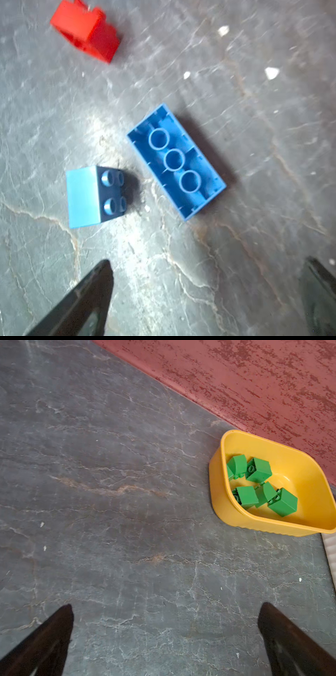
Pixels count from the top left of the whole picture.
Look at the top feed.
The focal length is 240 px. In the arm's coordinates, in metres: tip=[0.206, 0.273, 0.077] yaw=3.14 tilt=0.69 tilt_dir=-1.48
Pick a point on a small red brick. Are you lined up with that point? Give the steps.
Small red brick: at (86, 31)
Going straight down, the gripper lands at: (208, 242)
Offset right in the picture ≈ -0.078 m
Offset up in the picture ≈ 0.129 m
Picture right, in the arm's axes = (cos(yaw), sin(yaw)) = (cos(3.14), sin(3.14)) = (-1.000, 0.002)
Picture up, in the arm's axes = (-sin(yaw), cos(yaw)) = (-0.002, -1.000)
Move = offset right · picture right + offset up · picture up = -0.078 · (-1.000, 0.002) + 0.129 · (-0.002, -1.000) = (0.078, -0.129) m
New position = tip + move = (0.206, 0.273) + (0.078, -0.129) = (0.284, 0.144) m
Length of the move = √(0.078² + (-0.129)²) = 0.151 m
Lined up (within 0.02 m)? 0.151 ≥ 0.02, so no
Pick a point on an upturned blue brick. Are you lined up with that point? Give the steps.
Upturned blue brick: at (176, 161)
Going straight down, the gripper lands at: (208, 242)
Offset right in the picture ≈ -0.020 m
Offset up in the picture ≈ 0.050 m
Picture right, in the arm's axes = (cos(yaw), sin(yaw)) = (cos(3.14), sin(3.14)) = (-1.000, 0.002)
Picture up, in the arm's axes = (-sin(yaw), cos(yaw)) = (-0.002, -1.000)
Move = offset right · picture right + offset up · picture up = -0.020 · (-1.000, 0.002) + 0.050 · (-0.002, -1.000) = (0.020, -0.050) m
New position = tip + move = (0.206, 0.273) + (0.020, -0.050) = (0.226, 0.223) m
Length of the move = √(0.020² + (-0.050)²) = 0.054 m
Lined up (within 0.02 m)? 0.054 ≥ 0.02, so no
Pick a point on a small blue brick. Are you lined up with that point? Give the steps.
Small blue brick: at (93, 196)
Going straight down, the gripper lands at: (208, 242)
Offset right in the picture ≈ -0.066 m
Offset up in the picture ≈ 0.029 m
Picture right, in the arm's axes = (cos(yaw), sin(yaw)) = (cos(3.14), sin(3.14)) = (-1.000, 0.002)
Picture up, in the arm's axes = (-sin(yaw), cos(yaw)) = (-0.002, -1.000)
Move = offset right · picture right + offset up · picture up = -0.066 · (-1.000, 0.002) + 0.029 · (-0.002, -1.000) = (0.066, -0.029) m
New position = tip + move = (0.206, 0.273) + (0.066, -0.029) = (0.272, 0.244) m
Length of the move = √(0.066² + (-0.029)²) = 0.072 m
Lined up (within 0.02 m)? 0.072 ≥ 0.02, so no
